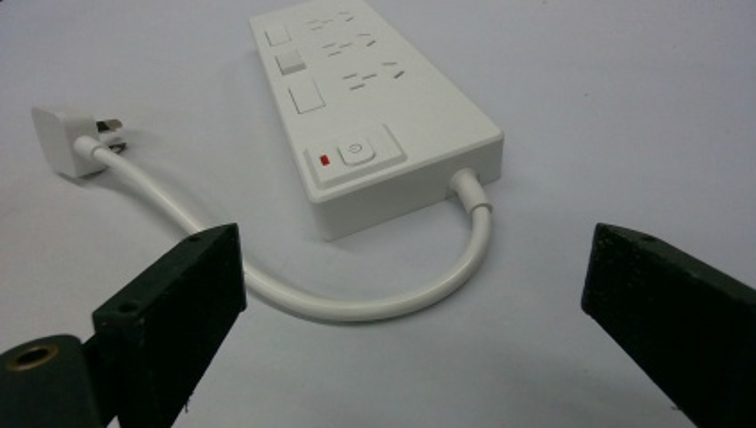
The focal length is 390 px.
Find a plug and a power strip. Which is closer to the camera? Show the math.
Plug: pixel (65, 123), depth ≈ 19.8 cm
Power strip: pixel (387, 129), depth ≈ 17.3 cm
Comparison: 17.3 < 19.8
Closer to the camera: power strip
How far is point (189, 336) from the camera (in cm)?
7.0
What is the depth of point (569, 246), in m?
0.149
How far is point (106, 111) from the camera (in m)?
0.271
